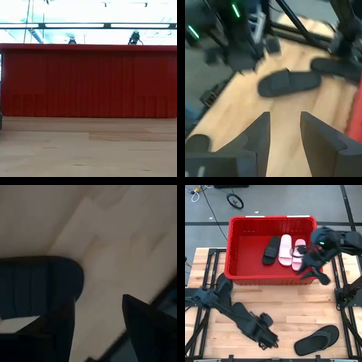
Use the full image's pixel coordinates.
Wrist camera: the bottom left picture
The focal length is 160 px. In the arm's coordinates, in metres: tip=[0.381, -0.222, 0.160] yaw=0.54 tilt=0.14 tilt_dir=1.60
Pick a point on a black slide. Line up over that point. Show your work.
Black slide: pixel (5, 288)
Going straight down, the gripper lands at: (84, 265)
Error right in the picture: about -0.113 m
Error up in the picture: about -0.023 m
Picture right, in the arm's axes = (cos(yaw), sin(yaw)) = (cos(0.54), sin(0.54)) = (0.858, 0.514)
Picture up, in the arm's axes = (-sin(yaw), cos(yaw)) = (-0.514, 0.858)
Move = error right * picture right + error up * picture up = -0.113 * (0.858, 0.514) + (-0.023) * (-0.514, 0.858) = (-0.085, -0.078) m
Goal = tip + move = (0.381, -0.222) + (-0.085, -0.078) = (0.296, -0.300) m
Distance to move = sqrt((-0.085)^2 + (-0.078)^2) = 0.115 m
Lined up before moving (within 0.02 m)? 0.115 >= 0.02, so no
